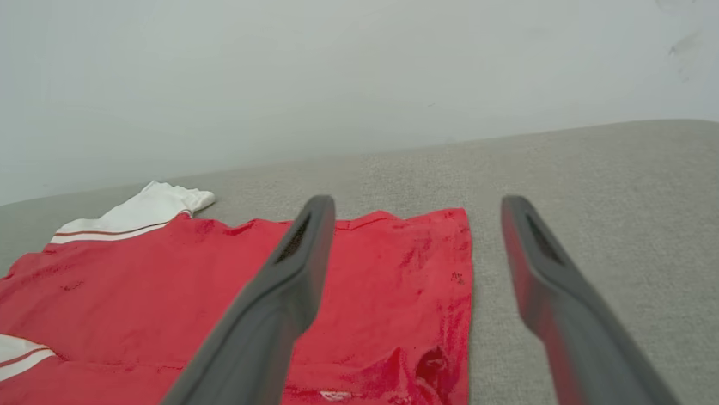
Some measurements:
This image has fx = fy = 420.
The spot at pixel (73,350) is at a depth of 0.339 metres.
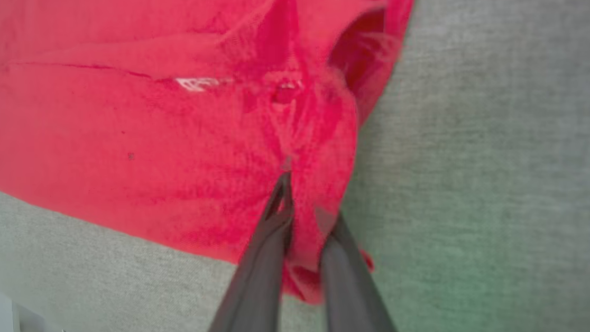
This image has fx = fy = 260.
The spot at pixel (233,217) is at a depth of 0.107 metres.
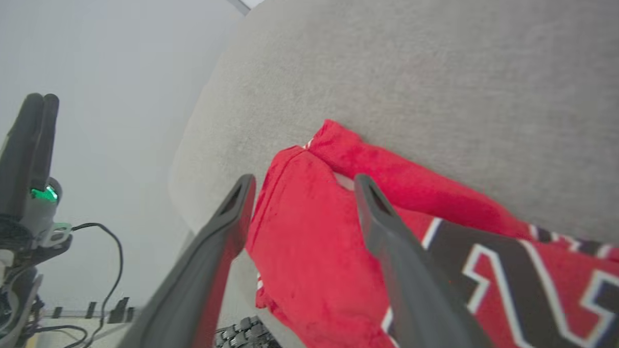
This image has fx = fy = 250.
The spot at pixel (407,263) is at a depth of 0.068 metres.
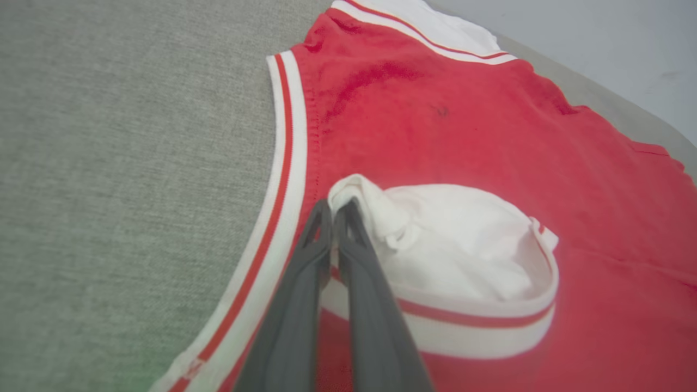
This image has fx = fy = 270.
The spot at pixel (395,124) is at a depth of 0.152 metres.
